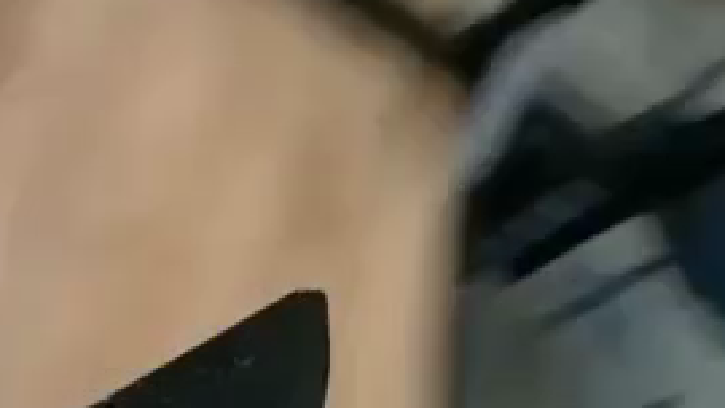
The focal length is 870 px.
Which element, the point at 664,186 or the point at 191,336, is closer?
the point at 191,336

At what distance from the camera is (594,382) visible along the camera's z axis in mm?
1941

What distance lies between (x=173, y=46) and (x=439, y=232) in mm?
231

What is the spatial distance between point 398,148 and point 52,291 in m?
0.301

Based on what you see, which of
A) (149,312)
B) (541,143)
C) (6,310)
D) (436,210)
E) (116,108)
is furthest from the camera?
(541,143)

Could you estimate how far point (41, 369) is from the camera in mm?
441

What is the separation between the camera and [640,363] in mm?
2080

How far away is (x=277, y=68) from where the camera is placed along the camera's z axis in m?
0.648

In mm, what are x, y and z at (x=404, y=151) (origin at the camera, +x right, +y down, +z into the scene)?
(35, -41, 687)

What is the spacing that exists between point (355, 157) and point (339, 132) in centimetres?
2.2

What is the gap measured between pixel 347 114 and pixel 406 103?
73mm

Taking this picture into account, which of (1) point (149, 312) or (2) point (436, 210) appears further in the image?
(2) point (436, 210)

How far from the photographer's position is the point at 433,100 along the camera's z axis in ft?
2.450

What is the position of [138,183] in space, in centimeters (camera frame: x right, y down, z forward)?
(-12.6, -1.2, 52.6)

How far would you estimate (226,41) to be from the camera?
62.7 cm

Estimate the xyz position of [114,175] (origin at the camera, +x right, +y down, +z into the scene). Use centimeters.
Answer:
(-13.7, -1.6, 51.9)

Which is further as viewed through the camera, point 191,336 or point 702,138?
point 702,138

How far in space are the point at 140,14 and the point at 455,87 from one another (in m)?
0.283

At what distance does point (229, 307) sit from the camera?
0.520 meters

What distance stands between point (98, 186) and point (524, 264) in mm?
500

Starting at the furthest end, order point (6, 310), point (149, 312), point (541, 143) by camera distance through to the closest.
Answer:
point (541, 143), point (149, 312), point (6, 310)

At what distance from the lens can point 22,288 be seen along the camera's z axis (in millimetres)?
455

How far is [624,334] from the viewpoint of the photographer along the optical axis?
2.105 metres
